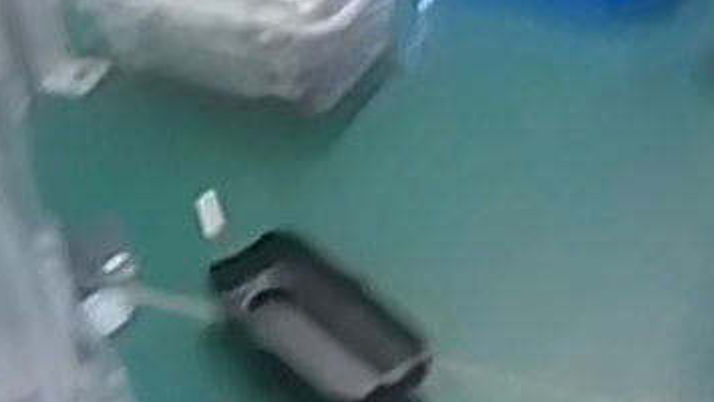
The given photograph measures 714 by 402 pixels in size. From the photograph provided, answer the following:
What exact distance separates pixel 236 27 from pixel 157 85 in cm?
8.4

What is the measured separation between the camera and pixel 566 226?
756mm

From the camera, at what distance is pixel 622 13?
2.640 feet

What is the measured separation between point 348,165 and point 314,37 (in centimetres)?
7.4

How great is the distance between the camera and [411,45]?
2.675ft

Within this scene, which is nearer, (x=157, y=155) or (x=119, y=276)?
(x=119, y=276)

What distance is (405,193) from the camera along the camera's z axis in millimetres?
774

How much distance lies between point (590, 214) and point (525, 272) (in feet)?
0.15

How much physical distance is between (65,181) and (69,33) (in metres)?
0.10

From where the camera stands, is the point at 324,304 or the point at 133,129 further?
the point at 133,129

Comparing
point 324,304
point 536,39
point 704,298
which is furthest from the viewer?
point 536,39

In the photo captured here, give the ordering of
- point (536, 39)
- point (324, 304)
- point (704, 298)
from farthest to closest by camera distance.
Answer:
1. point (536, 39)
2. point (704, 298)
3. point (324, 304)

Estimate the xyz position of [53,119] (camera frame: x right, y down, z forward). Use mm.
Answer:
(-169, -45, 804)

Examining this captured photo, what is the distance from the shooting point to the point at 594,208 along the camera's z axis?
2.476 feet

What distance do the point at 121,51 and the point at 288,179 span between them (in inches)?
4.94

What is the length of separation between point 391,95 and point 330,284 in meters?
0.19

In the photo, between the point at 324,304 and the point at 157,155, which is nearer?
the point at 324,304

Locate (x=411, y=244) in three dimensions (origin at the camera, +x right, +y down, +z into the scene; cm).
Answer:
(2.9, 2.3, 76.7)

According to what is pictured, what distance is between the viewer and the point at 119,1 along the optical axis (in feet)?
2.61

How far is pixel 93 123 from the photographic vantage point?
31.60 inches

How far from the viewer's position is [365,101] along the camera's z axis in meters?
0.80

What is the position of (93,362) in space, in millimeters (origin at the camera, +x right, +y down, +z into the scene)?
(-105, 64, 572)

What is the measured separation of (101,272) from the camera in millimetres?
686
